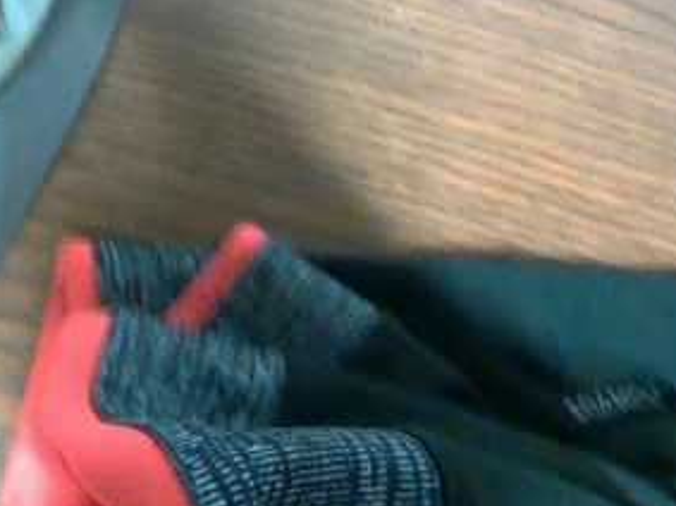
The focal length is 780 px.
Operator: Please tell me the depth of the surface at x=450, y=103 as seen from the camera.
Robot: 28.8 cm from the camera.
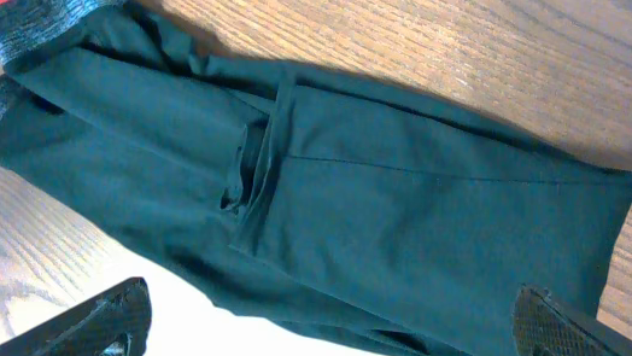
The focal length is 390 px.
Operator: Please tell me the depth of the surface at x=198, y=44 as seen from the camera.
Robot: 33.4 cm from the camera.
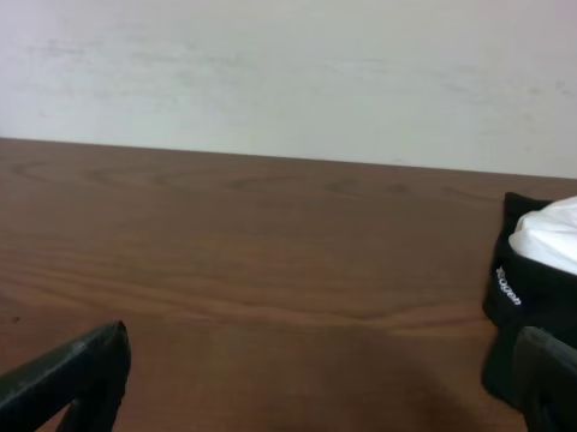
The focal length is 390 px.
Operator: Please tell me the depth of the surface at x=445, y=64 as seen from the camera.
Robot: 52.4 cm from the camera.
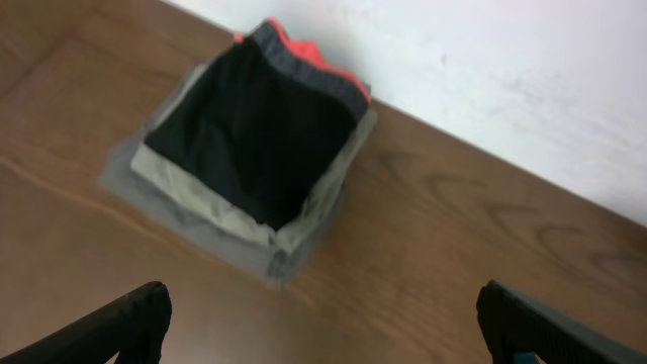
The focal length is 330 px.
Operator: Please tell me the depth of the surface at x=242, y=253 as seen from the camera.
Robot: 40.3 cm from the camera.
